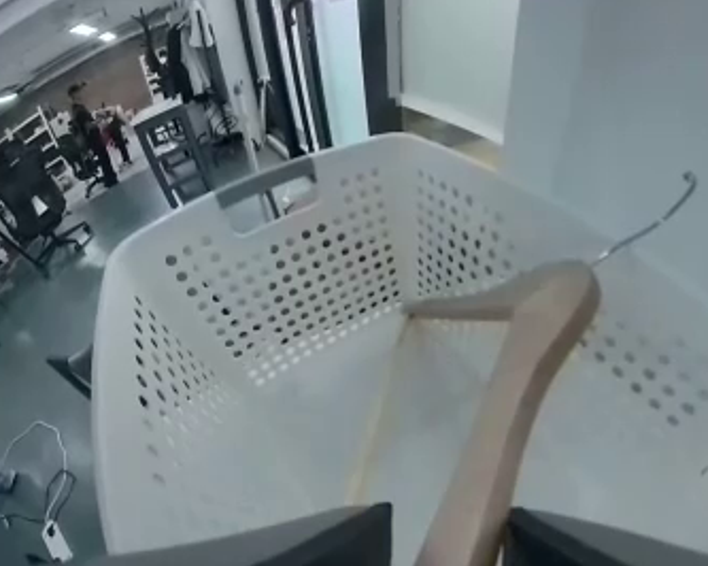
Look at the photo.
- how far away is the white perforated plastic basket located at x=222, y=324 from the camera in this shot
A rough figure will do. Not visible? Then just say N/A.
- 305 mm from the camera.
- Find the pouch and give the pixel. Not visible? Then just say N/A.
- N/A
